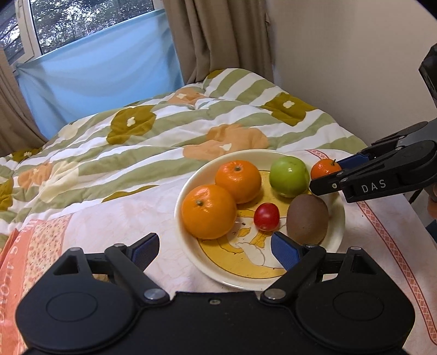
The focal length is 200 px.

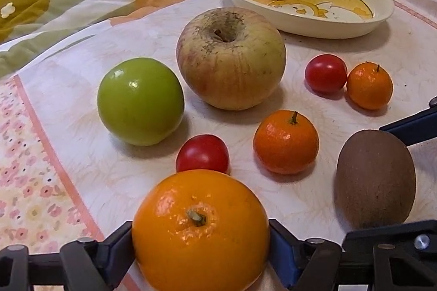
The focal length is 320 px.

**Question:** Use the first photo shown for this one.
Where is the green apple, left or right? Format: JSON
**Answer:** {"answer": "right"}

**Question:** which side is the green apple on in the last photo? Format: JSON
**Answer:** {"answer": "left"}

